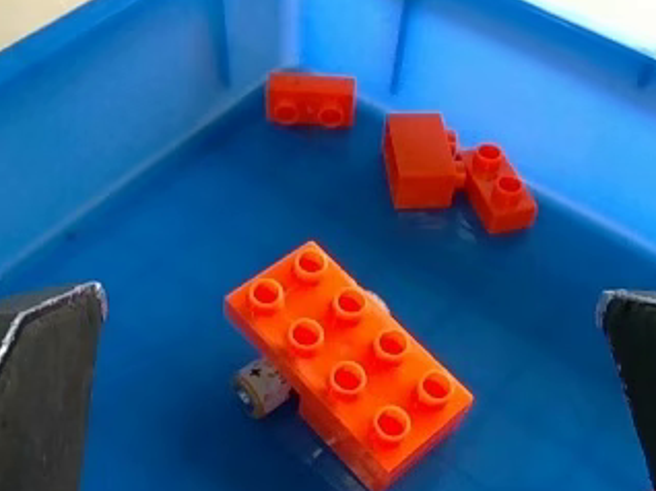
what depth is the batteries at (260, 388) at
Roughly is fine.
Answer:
21cm
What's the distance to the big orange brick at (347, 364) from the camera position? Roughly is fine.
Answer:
19cm
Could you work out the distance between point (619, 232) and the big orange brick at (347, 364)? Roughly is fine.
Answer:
11cm
